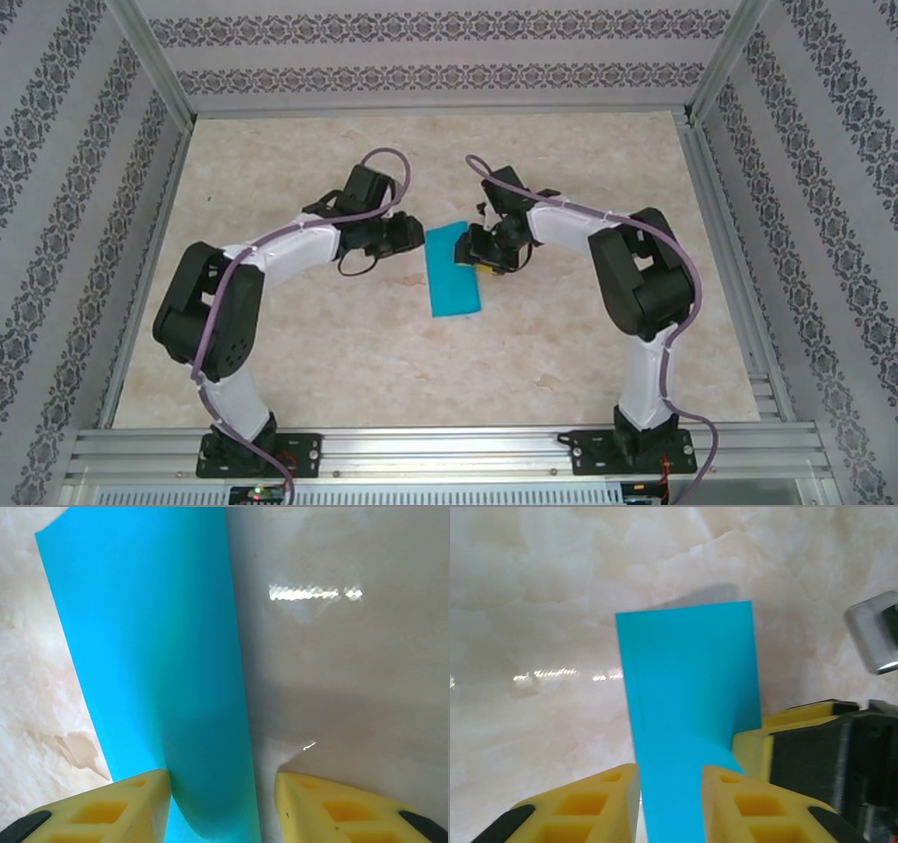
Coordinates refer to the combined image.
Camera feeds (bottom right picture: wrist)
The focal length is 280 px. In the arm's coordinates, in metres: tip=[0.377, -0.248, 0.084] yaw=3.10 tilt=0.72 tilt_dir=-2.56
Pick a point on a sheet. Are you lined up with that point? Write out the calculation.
Sheet: at (689, 682)
Spot straight below the gripper: (598, 733)
Error right in the picture ≈ 0.048 m
Error up in the picture ≈ 0.027 m
Picture right, in the arm's axes = (cos(yaw), sin(yaw)) = (cos(3.10), sin(3.10)) = (-0.999, 0.042)
Picture up, in the arm's axes = (-sin(yaw), cos(yaw)) = (-0.042, -0.999)
Move = error right · picture right + error up · picture up = 0.048 · (-0.999, 0.042) + 0.027 · (-0.042, -0.999) = (-0.049, -0.025) m
Goal = tip + move = (0.377, -0.248) + (-0.049, -0.025) = (0.328, -0.273) m
Distance to move = √((-0.049)² + (-0.025)²) = 0.055 m
Lined up (within 0.02 m)? 0.055 ≥ 0.02, so no
